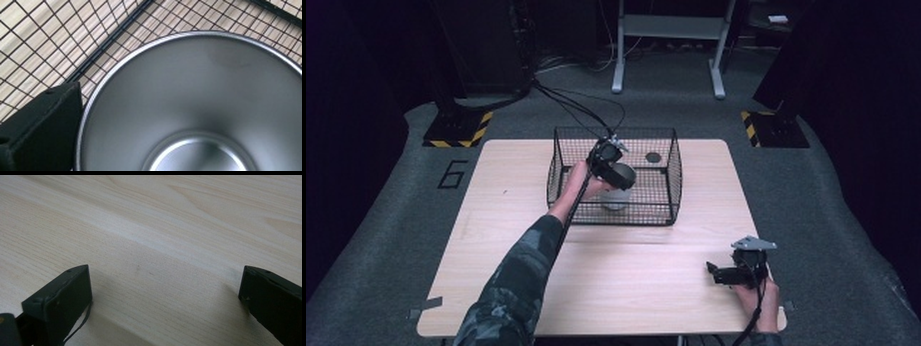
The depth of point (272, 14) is 22.9 cm.
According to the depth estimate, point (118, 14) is 25.3 cm from the camera.
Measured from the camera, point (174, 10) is 24.5 cm away.
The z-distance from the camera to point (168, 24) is 24.1 cm.
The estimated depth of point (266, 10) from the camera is 23.1 cm.
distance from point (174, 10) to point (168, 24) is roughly 1.6 cm
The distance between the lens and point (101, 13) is 25.7 cm.
